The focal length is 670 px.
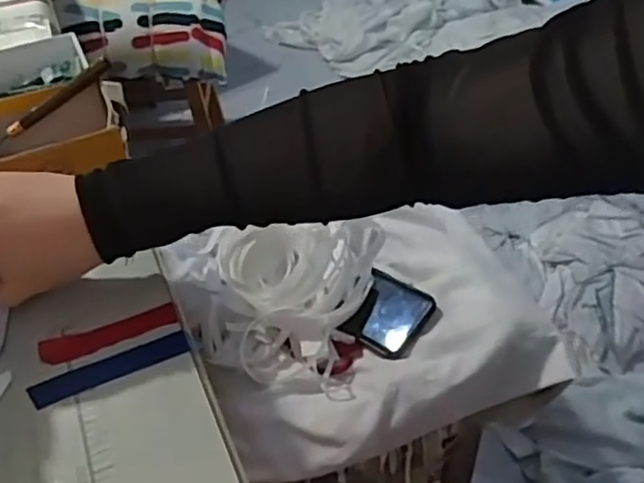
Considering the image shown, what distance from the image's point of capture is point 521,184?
381mm

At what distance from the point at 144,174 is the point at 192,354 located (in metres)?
0.111

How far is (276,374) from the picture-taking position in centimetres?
67.1

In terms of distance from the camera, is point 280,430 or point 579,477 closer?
point 280,430

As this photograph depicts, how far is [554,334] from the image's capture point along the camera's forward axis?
0.662 metres

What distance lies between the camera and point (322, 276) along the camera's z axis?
2.328 feet

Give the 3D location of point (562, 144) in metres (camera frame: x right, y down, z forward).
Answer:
(0.121, -0.049, 0.350)

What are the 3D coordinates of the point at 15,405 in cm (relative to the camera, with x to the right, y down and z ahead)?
(-16.6, 8.9, 35.4)

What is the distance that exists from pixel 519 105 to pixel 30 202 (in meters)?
0.271

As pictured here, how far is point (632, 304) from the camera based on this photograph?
4.282 feet

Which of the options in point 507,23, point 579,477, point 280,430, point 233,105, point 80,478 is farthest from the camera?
point 233,105

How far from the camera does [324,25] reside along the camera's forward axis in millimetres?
2387

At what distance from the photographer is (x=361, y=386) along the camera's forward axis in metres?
0.646

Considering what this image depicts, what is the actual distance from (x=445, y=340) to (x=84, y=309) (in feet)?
1.225

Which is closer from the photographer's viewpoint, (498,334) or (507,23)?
(498,334)

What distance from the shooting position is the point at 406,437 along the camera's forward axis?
2.039 ft

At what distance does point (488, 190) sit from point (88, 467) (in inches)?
10.37

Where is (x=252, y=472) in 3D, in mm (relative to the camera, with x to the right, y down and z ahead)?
(-61, 197, 581)

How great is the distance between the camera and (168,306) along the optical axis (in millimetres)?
406

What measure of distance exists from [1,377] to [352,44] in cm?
206.2

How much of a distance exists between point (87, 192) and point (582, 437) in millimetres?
1004

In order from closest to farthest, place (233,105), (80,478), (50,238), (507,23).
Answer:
(80,478) → (50,238) → (507,23) → (233,105)

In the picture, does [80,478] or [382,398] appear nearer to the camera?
[80,478]
